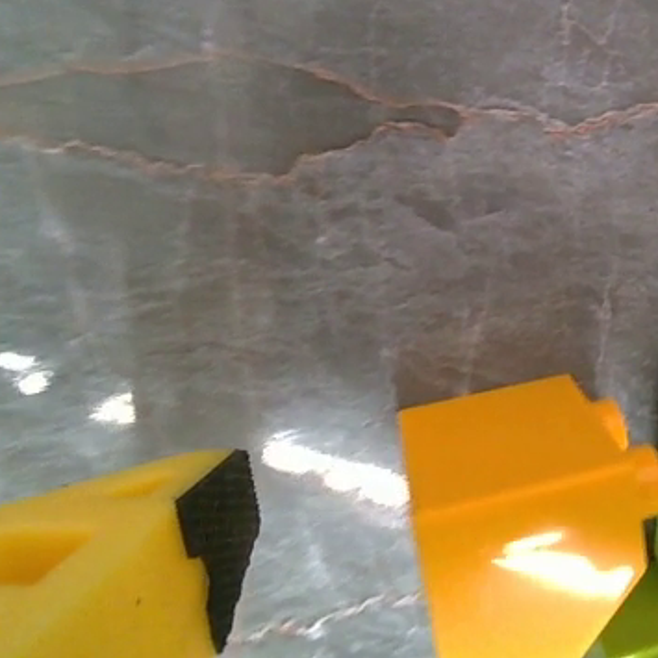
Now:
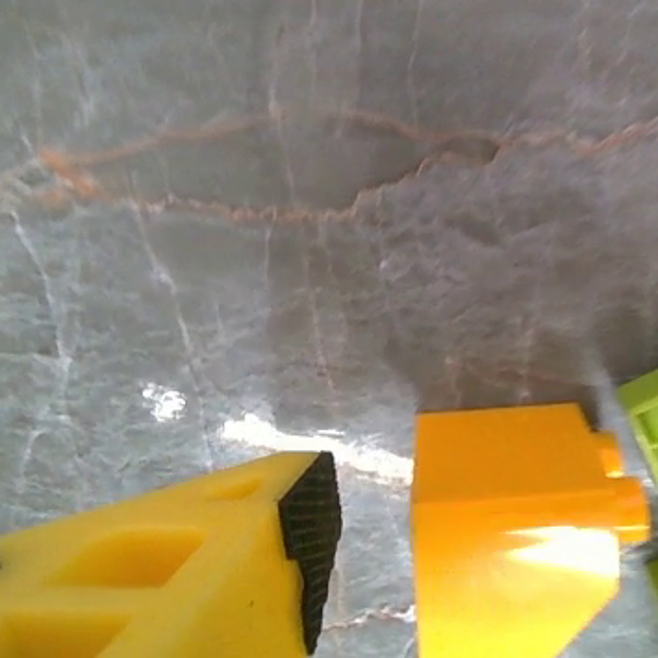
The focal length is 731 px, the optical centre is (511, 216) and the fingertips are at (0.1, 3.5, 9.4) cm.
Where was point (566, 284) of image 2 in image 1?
[520, 278]
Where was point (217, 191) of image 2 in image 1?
[133, 139]
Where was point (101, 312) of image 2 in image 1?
out of view
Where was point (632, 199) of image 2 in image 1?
[601, 191]
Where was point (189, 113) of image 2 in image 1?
[106, 44]
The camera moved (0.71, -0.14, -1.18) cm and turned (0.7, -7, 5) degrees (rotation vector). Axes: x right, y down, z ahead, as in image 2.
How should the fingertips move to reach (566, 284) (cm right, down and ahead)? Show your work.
Match in image 1: (520, 278)
Lens distortion: small
Without the rotation = (520, 278) rotated by (-0.7, 7, -5) degrees = (616, 283)
Shift in x = 616 - 566 = 50 px
Pixels from centre = 616 - 511 = 105 px
Depth = (focal length · move right - pixels from centre · move ahead) / shift = (731 · 0.71 - 105 · (-1.18)) / 50 = (519.01 - (-123.9)) / 50 = 642.91 / 50 = 12.9 cm
Right of the camera = (x - centre x) · depth / focal length = (566 - 511) · 12.9 / 731 = 1.0 cm
Down from the camera = (y - centre y) · depth / focal length = (284 - 216) · 12.9 / 731 = 1.2 cm
Offset = (right, down, depth) - fingertips = (1.0, 1.2, 12.9) - (0.1, 3.5, 9.4) = (0.9, -2.3, 3.5) cm
Would the fingertips close on that exact spot? no
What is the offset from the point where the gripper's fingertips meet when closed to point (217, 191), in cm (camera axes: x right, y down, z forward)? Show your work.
Match in image 1: (133, 139)
Lens distortion: small, but the point shifts too little to triangulate reliably
Depth by eye ≈ 12.0 cm
Right of the camera = (x - centre x) · depth / focal length = (217 - 511) · 12.0 / 731 = -4.8 cm
Down from the camera = (y - centre y) · depth / focal length = (191 - 216) · 12.0 / 731 = -0.4 cm
Offset = (right, down, depth) - fingertips = (-4.8, -0.4, 12.0) - (0.1, 3.5, 9.4) = (-4.9, -3.9, 2.6) cm
Would the fingertips close on that exact spot? no
